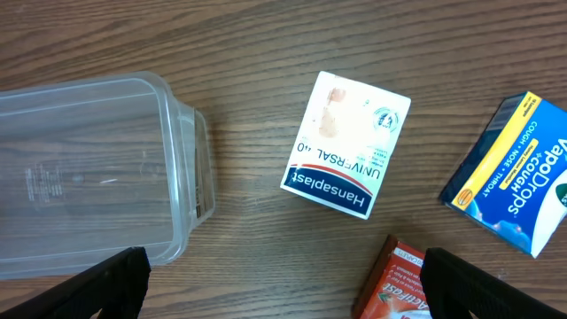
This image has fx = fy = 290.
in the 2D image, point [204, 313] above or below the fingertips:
below
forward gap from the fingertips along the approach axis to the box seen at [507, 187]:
0.13 m
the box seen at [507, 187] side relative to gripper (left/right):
right
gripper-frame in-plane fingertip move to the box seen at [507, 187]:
0.19 m right, then 0.05 m down
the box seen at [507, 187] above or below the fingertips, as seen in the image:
above
